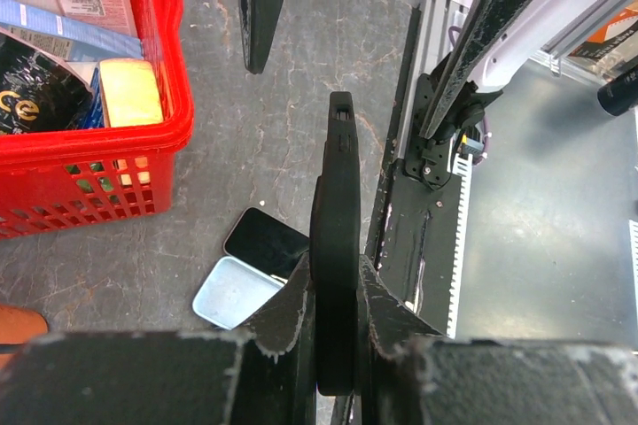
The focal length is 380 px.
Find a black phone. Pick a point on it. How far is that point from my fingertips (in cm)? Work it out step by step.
Where the fingertips would meet: pixel (337, 261), depth ≈ 14.9 cm
Black phone: pixel (264, 243), depth ≈ 48.0 cm
Forward = object depth − fingertip depth = 48.0 − 14.9 = 33.1 cm
Right of the fingertips ≈ -9.5 cm
Down from the fingertips ≈ 1.9 cm
Total distance = √(forward² + right² + down²) = √(33.1² + (-9.5)² + 1.9²) = 34.5 cm
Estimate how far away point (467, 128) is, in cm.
61.9
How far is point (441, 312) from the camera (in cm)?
52.8
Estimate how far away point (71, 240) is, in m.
0.423
